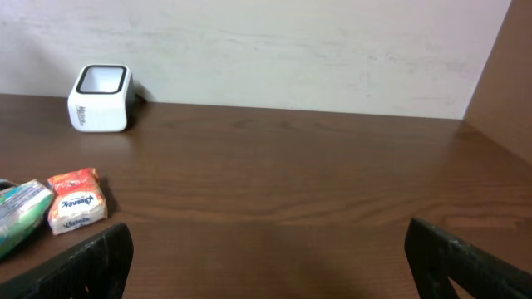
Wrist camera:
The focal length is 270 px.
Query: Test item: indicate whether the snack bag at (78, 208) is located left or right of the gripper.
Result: Left.
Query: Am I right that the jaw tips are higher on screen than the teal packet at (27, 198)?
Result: No.
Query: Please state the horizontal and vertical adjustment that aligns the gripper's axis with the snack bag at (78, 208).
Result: Left 19.4 cm / down 10.2 cm.
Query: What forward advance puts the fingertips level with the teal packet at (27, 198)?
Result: About 14.2 cm.
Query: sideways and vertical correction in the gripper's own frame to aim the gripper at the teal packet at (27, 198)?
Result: Left 23.0 cm / down 8.1 cm.
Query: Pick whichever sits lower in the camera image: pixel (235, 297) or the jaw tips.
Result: Pixel (235, 297).
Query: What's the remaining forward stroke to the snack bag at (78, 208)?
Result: About 15.5 cm.
